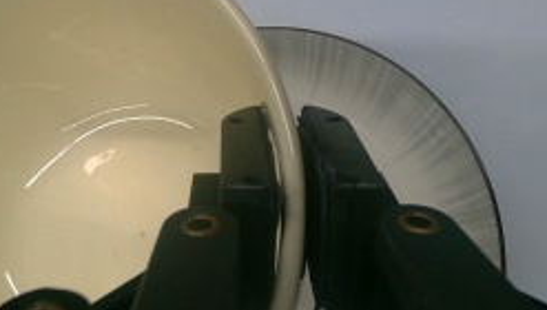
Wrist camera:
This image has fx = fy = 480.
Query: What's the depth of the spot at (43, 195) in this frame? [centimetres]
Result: about 15.0 cm
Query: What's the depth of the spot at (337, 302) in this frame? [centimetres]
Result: about 7.6 cm
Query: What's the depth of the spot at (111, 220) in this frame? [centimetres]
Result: about 14.0 cm
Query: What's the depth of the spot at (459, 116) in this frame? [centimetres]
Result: about 22.2 cm
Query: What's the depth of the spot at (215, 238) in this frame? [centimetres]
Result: about 6.3 cm
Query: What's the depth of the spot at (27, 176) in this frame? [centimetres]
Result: about 15.3 cm
